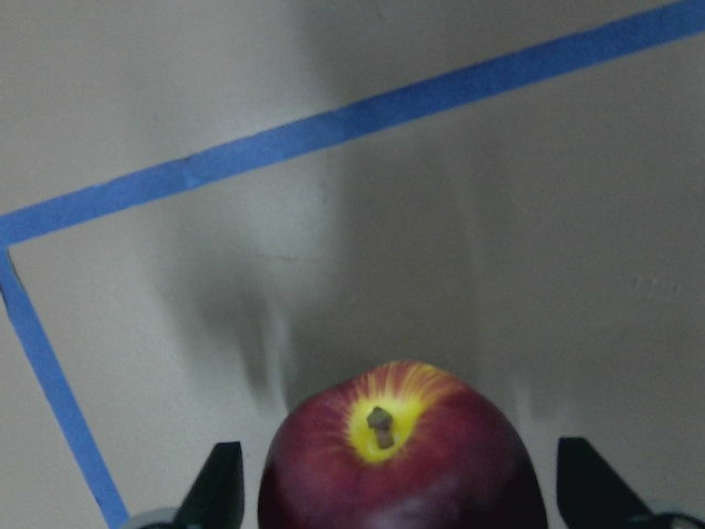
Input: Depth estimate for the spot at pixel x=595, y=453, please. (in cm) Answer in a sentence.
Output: The range from the camera to the spot at pixel x=595, y=453 is 13.1 centimeters.
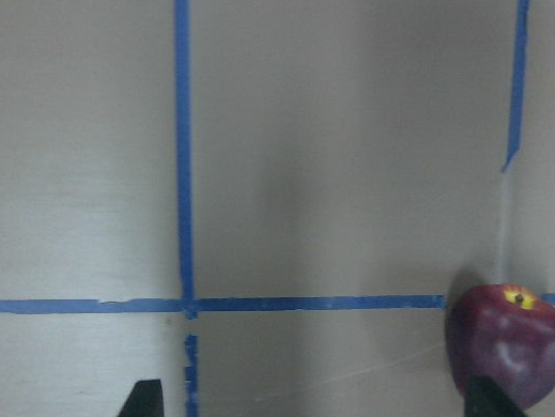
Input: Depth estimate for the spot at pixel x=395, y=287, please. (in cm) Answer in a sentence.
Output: The range from the camera to the spot at pixel x=395, y=287 is 37.6 centimeters.
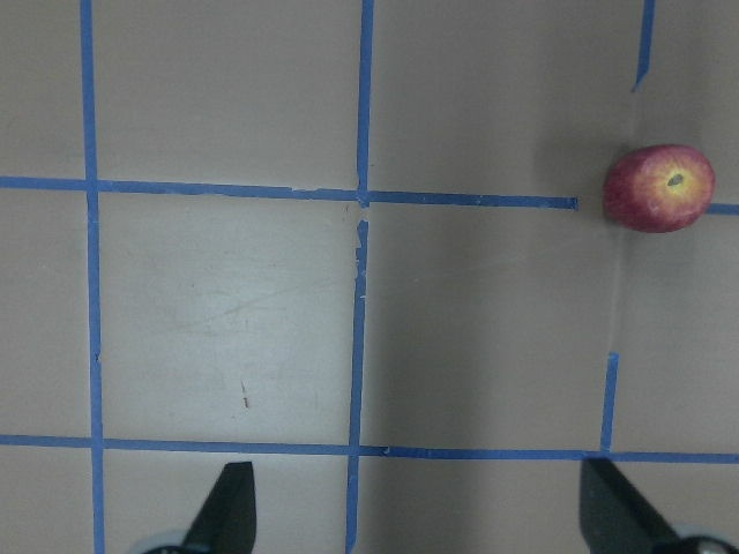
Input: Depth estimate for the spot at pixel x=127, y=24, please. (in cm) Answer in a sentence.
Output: The range from the camera to the spot at pixel x=127, y=24 is 45.6 centimeters.
